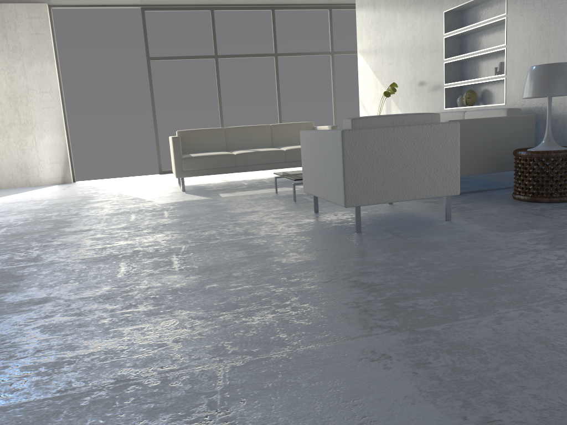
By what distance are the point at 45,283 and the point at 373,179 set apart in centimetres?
177

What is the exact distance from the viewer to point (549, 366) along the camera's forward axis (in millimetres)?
1244

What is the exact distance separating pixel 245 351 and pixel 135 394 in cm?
33

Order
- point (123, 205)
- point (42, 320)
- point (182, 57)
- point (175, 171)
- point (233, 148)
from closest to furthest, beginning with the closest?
1. point (42, 320)
2. point (123, 205)
3. point (175, 171)
4. point (233, 148)
5. point (182, 57)

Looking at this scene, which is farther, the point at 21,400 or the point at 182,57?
the point at 182,57

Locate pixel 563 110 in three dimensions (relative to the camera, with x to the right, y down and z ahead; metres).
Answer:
(2.12, -0.77, 3.72)

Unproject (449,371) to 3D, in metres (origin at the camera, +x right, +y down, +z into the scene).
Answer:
(0.42, 0.40, 1.25)

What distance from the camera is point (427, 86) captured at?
5.47 meters

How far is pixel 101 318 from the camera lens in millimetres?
1774

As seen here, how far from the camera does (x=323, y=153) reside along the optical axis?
3.04m

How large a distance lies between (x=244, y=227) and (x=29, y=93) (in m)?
5.25

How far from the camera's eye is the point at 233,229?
3170 millimetres

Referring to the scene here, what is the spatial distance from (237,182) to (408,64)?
246 cm

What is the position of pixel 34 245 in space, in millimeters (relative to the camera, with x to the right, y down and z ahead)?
(-1566, 207, 3089)

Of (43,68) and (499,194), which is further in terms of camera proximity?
(43,68)

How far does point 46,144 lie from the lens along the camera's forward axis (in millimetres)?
7043

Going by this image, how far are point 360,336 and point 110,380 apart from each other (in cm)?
72

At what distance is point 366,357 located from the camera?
4.43 ft

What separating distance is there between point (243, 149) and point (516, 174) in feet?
10.5

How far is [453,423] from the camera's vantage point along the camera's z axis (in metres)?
1.04

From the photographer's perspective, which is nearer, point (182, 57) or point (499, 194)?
point (499, 194)

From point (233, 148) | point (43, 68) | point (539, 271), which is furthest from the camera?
point (43, 68)

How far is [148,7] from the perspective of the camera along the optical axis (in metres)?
7.26
